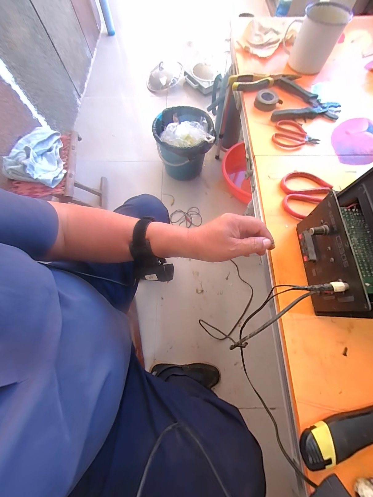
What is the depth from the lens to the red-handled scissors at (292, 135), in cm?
41.8
